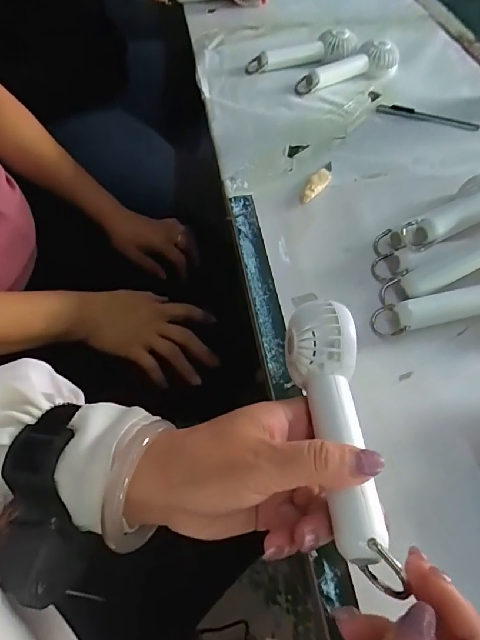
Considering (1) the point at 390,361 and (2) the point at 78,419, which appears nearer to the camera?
(2) the point at 78,419

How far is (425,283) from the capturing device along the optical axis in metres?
0.37

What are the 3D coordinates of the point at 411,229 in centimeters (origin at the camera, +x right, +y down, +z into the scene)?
(15.6, -8.2, 39.7)

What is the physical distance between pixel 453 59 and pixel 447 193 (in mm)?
326

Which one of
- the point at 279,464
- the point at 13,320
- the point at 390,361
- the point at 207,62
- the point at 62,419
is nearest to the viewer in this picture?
the point at 279,464

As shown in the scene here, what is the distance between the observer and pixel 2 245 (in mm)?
486

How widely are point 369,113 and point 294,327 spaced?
1.330 ft

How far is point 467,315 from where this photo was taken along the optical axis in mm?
367

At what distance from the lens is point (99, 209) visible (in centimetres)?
63.2

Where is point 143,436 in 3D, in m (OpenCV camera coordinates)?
(-0.053, 0.063, 0.238)

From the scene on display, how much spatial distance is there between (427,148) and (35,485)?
1.713ft

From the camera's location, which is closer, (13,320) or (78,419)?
(78,419)

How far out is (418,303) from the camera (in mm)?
360

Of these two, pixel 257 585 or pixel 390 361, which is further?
pixel 257 585

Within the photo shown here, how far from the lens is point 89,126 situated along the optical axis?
0.78 metres

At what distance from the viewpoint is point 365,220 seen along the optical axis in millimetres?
442

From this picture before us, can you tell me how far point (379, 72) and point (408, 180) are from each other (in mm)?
219

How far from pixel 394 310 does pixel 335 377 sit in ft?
0.47

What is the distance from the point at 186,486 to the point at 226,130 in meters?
0.43

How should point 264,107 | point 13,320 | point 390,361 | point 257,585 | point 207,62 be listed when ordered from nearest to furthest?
1. point 390,361
2. point 13,320
3. point 264,107
4. point 207,62
5. point 257,585

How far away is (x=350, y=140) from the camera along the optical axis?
52.4 cm

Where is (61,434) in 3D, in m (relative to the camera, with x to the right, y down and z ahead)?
(-0.100, 0.064, 0.244)

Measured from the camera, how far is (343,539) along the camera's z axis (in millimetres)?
203
